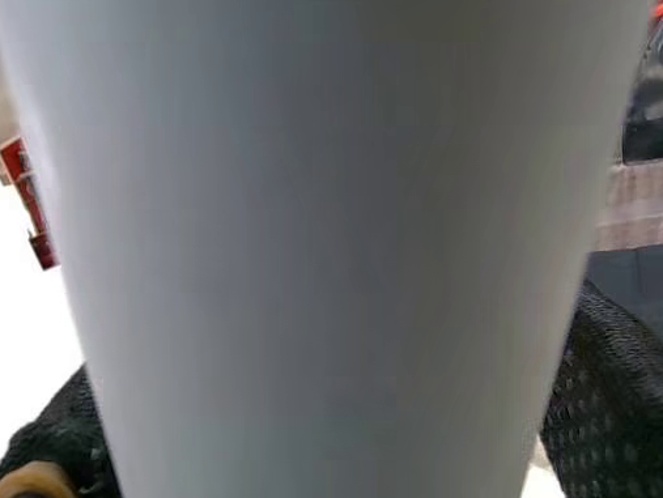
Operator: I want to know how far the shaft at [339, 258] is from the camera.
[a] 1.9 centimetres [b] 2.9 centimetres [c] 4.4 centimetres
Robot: [c]
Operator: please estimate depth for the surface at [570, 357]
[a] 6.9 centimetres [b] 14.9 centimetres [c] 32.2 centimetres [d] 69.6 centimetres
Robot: [a]
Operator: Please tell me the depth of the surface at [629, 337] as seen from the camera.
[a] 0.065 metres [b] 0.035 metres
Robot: [a]
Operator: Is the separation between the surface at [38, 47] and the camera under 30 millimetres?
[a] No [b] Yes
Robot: [a]
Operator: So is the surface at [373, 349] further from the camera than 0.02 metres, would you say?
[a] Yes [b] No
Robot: [a]
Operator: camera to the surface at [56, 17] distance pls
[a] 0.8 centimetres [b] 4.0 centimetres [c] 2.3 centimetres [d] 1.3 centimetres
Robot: [b]
